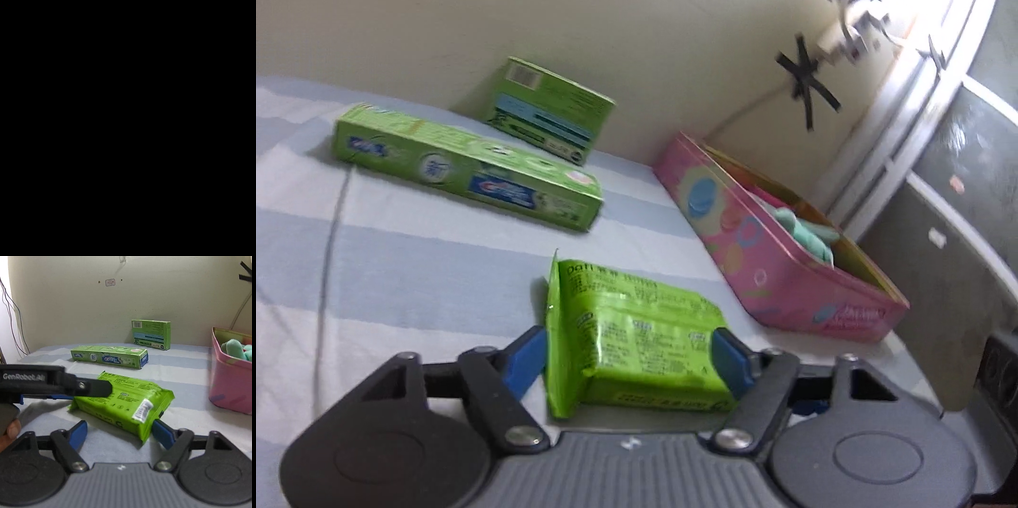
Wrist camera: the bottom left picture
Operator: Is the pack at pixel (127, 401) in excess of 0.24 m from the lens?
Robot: no
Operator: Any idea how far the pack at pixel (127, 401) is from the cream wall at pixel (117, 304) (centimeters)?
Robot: about 36.8 cm
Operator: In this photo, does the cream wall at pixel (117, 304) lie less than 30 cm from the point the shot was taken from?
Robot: no
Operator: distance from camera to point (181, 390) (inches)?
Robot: about 7.8 in
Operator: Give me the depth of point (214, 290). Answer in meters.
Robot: about 0.284 m
